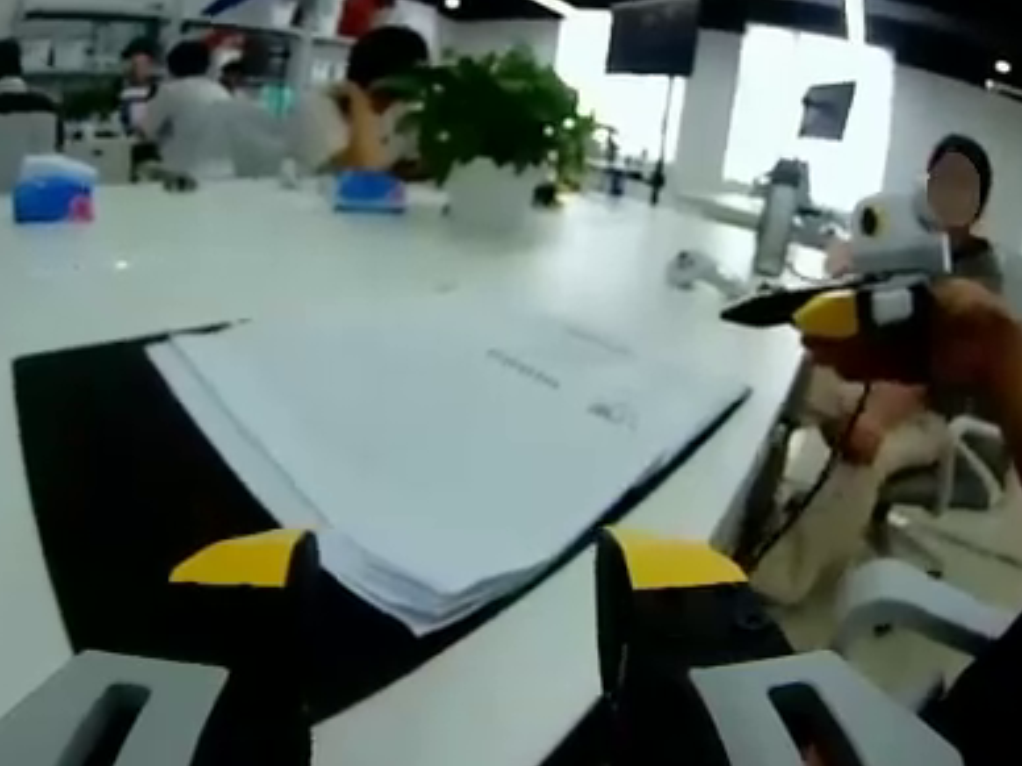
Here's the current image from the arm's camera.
- Determine the physical width of the potted plant located at (501,127). (Unit: centimetres) Tell me briefly.
- About 26.6 cm across.
